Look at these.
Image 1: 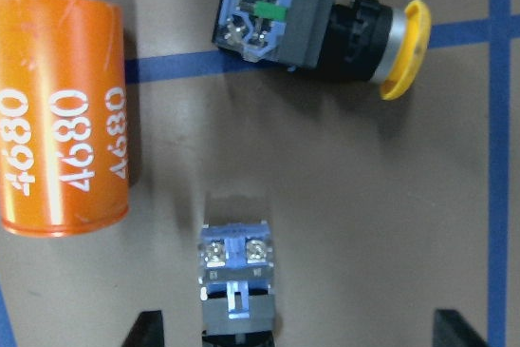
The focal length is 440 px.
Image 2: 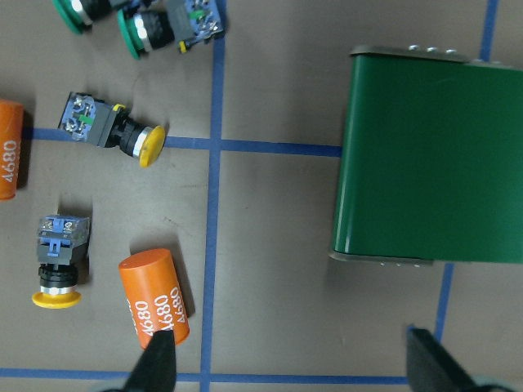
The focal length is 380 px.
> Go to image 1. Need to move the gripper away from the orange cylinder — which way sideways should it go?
right
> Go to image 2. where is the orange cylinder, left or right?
left
